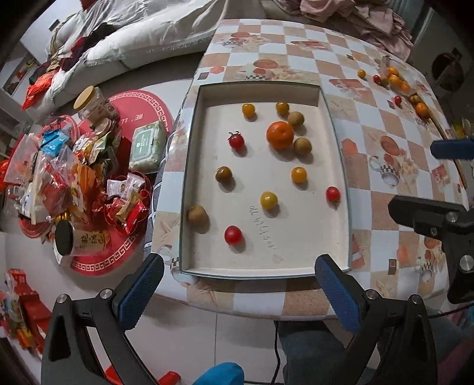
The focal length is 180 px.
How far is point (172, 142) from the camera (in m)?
0.279
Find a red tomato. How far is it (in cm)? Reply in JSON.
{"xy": [233, 235], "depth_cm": 21.5}
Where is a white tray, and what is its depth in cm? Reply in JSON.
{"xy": [308, 227], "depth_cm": 22.7}
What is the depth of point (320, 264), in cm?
10.0
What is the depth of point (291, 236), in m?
0.227
